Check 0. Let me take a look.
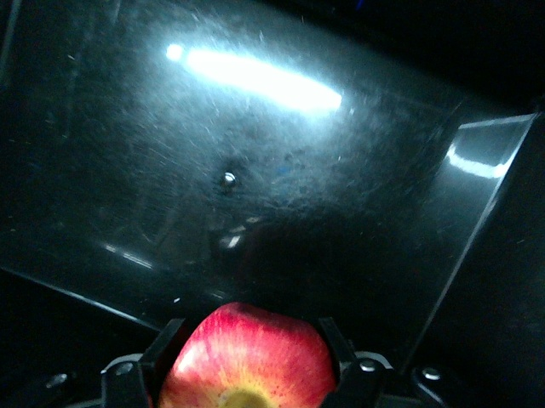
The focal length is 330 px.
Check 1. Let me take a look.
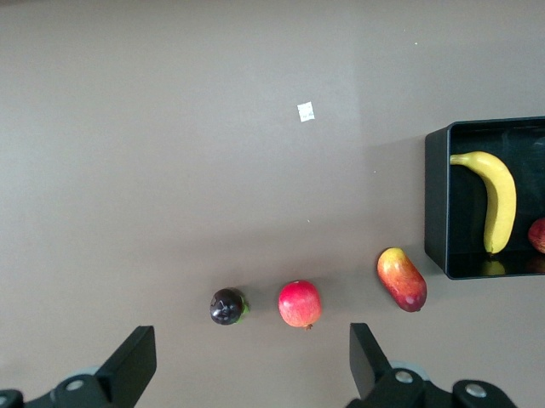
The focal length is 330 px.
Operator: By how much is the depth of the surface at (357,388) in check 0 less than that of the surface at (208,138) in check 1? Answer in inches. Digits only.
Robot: 19.0
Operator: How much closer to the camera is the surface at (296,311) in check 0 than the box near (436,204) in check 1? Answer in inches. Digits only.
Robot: 12.7
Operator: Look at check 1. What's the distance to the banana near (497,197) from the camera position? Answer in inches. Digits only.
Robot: 21.8
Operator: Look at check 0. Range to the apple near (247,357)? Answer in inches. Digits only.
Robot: 4.7
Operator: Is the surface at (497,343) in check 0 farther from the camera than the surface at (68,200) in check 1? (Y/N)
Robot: N
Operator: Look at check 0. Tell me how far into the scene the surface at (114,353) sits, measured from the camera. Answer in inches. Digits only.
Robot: 7.6
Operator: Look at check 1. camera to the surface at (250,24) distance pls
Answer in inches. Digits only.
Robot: 21.7
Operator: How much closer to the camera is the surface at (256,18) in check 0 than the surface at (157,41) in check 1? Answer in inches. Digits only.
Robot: 14.6
